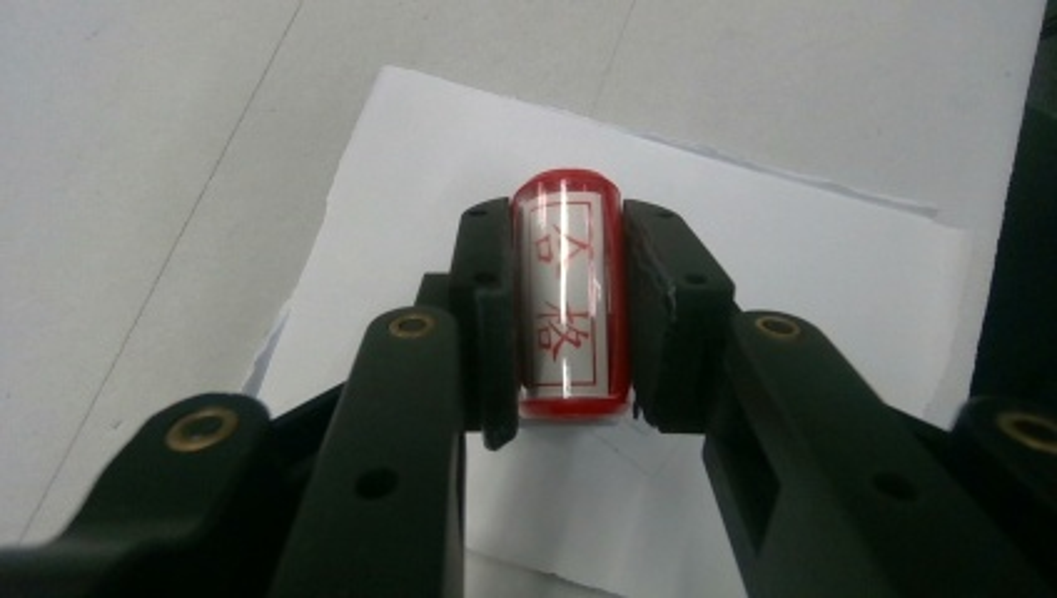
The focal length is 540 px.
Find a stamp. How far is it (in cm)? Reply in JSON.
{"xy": [569, 300], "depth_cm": 10.3}
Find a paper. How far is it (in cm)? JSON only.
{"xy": [771, 250], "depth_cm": 13.6}
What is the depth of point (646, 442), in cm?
12.6
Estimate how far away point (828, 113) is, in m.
0.146
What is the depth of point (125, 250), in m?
0.143
